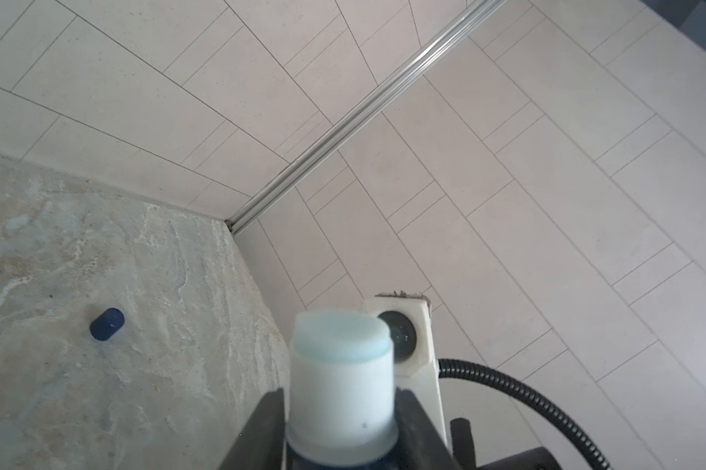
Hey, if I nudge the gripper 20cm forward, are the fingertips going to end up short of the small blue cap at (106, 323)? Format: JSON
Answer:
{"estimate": true}
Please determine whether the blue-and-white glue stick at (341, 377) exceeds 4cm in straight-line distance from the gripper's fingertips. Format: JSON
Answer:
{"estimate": false}
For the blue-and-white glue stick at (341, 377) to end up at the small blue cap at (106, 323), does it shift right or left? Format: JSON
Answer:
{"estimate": "left"}
